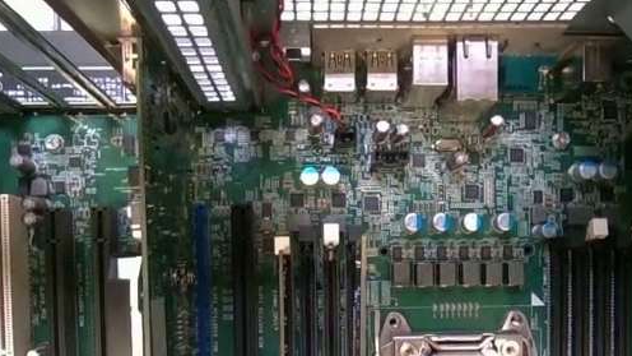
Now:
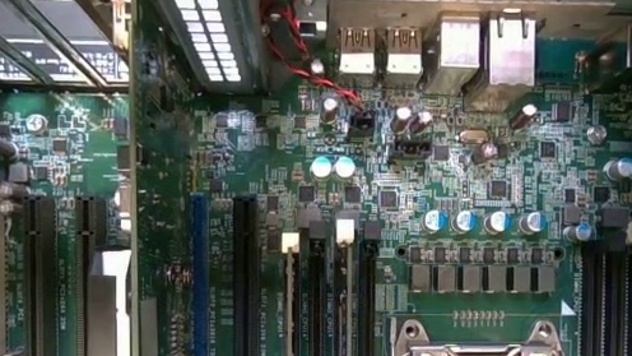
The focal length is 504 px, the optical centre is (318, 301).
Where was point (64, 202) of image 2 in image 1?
[80, 212]
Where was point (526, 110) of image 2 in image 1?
[494, 120]
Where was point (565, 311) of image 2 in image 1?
[534, 302]
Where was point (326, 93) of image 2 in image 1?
[313, 109]
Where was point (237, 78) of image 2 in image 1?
[232, 98]
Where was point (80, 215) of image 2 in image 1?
[95, 224]
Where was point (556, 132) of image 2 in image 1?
[524, 138]
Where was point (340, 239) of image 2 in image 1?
[327, 241]
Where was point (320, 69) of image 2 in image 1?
[306, 88]
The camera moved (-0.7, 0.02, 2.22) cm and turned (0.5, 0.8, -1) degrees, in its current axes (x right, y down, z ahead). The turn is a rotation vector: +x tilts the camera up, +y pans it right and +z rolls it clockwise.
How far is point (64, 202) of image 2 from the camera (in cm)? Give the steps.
In image 1: (80, 212)
Lens distortion: small
Without the rotation = (80, 212) rotated by (-0.5, -0.8, 1) degrees = (73, 212)
Shift in y = 212 - 202 = 10 px
Pixels from centre = 212 - 301 = -89 px
Depth = (focal length * move down - pixels from centre * move ahead) / shift = (504 * 0.02 - (-89) * 2.22) / 10 = (10.08 - (-197.58)) / 10 = 207.66 / 10 = 20.8 cm
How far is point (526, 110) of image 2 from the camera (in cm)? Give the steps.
In image 1: (494, 120)
Lens distortion: small
Without the rotation = (494, 120) rotated by (-0.5, -0.8, 1) degrees = (489, 129)
Shift in x = 489 - 526 = -37 px
Pixels from centre = 489 - 318 = 171 px
Depth = (focal length * move right - pixels from centre * move ahead) / shift = (504 * (-0.7) - 171 * 2.22) / (-37) = (-352.8 - 379.62) / (-37) = -732.42 / (-37) = 19.8 cm
